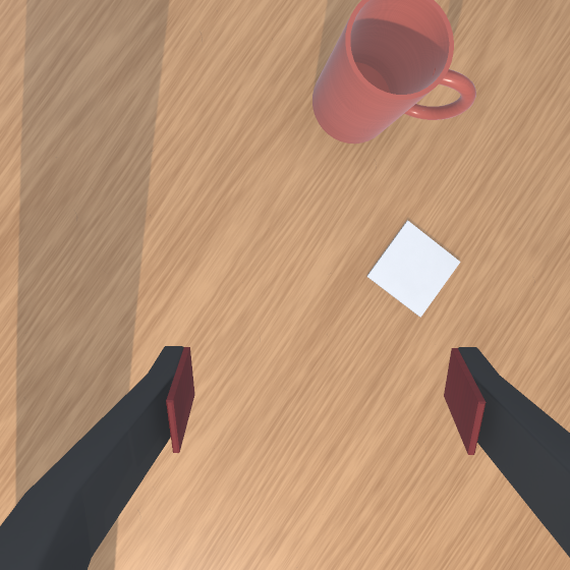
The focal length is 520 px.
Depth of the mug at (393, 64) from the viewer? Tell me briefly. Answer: 38.8 cm from the camera.
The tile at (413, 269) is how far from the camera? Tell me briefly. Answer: Its depth is about 42.4 cm.
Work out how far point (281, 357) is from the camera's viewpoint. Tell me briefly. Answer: Point (281, 357) sits about 41.6 cm away.
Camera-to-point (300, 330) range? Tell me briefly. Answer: It's roughly 41.7 cm from the lens.
